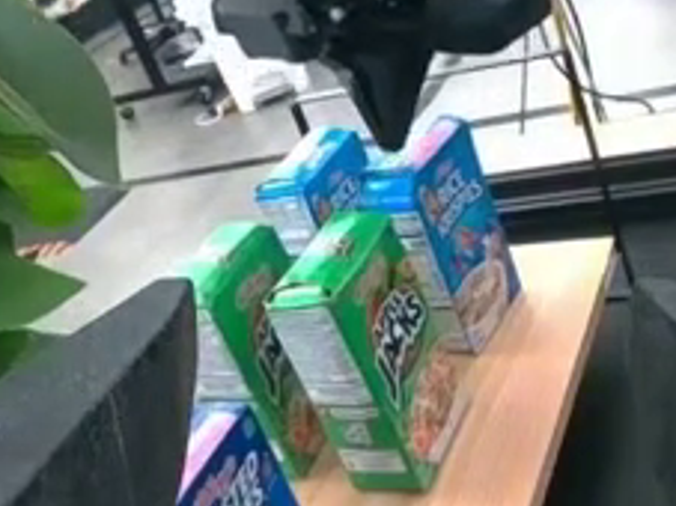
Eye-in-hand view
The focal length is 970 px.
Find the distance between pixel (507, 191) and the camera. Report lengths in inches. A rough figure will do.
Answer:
~32 inches
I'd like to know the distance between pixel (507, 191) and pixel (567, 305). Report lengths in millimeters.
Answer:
~253 millimeters
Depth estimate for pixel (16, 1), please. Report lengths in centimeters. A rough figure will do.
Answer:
~13 centimeters
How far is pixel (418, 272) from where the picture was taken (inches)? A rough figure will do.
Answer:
~22 inches
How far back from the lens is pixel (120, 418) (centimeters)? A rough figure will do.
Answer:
~8 centimeters
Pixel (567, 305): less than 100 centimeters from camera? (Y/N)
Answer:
Y
